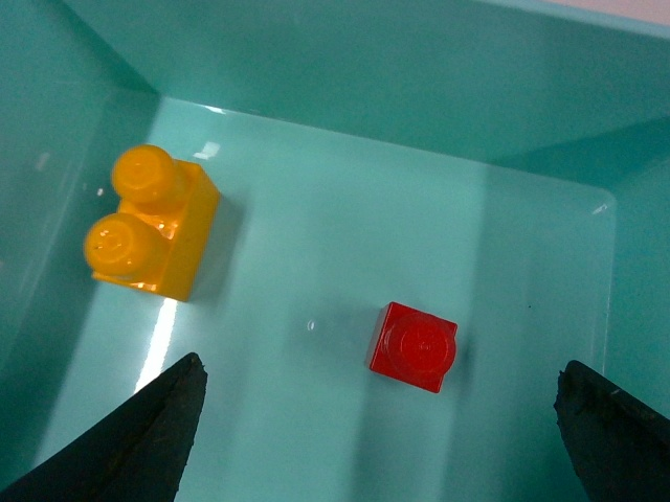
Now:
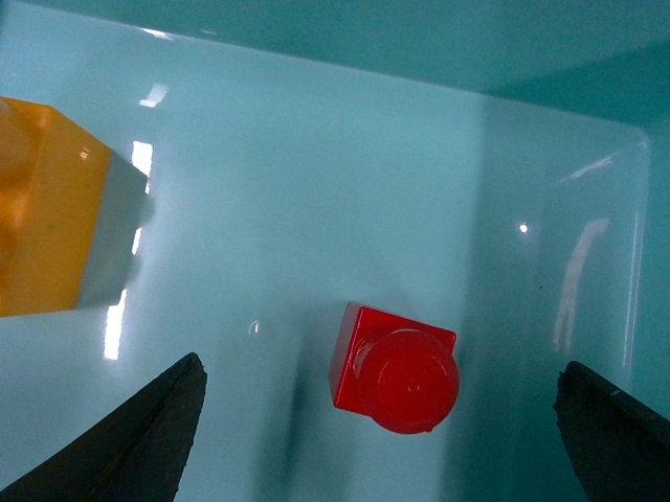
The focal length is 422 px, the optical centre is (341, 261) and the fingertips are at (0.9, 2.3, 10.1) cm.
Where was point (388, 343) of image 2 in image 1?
[408, 319]
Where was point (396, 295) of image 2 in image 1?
[416, 302]
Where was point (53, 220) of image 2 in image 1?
[189, 236]
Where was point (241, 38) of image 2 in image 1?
[311, 121]
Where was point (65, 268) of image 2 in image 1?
[189, 269]
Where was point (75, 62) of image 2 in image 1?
[201, 136]
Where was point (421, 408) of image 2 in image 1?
[429, 361]
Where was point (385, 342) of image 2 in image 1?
[406, 319]
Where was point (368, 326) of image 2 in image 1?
[395, 314]
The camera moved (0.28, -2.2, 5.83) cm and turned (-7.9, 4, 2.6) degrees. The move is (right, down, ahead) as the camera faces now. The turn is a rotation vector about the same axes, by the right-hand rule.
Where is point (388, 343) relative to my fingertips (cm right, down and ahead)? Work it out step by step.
In image 1: (408, 319)
Lens distortion: small
With the camera's turn undone = (408, 319) rotated by (7.9, -4, -2.6) degrees = (379, 258)
Parallax in y = 258 − 343 = -85 px
Pixels from centre = 258 − 261 = -3 px
Depth = (focal length × move down − pixels from centre × move ahead) / parallax = (422 × (-2.2) − (-3) × 5.83) / (-85) = (-928.4 − (-17.49)) / (-85) = -910.91 / (-85) = 10.7 cm
Right of the camera = (x − centre x) × depth / focal length = (388 − 341) × 10.7 / 422 = 1.2 cm
Down from the camera = (y − centre y) × depth / focal length = (343 − 261) × 10.7 / 422 = 2.1 cm
Offset = (right, down, depth) − fingertips = (1.2, 2.1, 10.7) − (0.9, 2.3, 10.1) = (0.3, -0.2, 0.6) cm
Between the fingers? maybe
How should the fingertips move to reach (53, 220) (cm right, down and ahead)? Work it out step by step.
In image 1: (189, 236)
Lens distortion: small
With the camera's turn undone = (189, 236) rotated by (7.9, -4, -2.6) degrees = (149, 183)
Parallax in x = 149 − 53 = 96 px
Pixels from centre = 149 − 341 = -192 px
Depth = (focal length × move right − pixels from centre × move ahead) / parallax = (422 × 0.28 − (-192) × 5.83) / 96 = (118.16 − (-1119.36)) / 96 = 1237.52 / 96 = 12.9 cm
Right of the camera = (x − centre x) × depth / focal length = (53 − 341) × 12.9 / 422 = -8.8 cm
Down from the camera = (y − centre y) × depth / focal length = (220 − 261) × 12.9 / 422 = -1.3 cm
Offset = (right, down, depth) − fingertips = (-8.8, -1.3, 12.9) − (0.9, 2.3, 10.1) = (-9.7, -3.6, 2.8) cm
Between the fingers? no
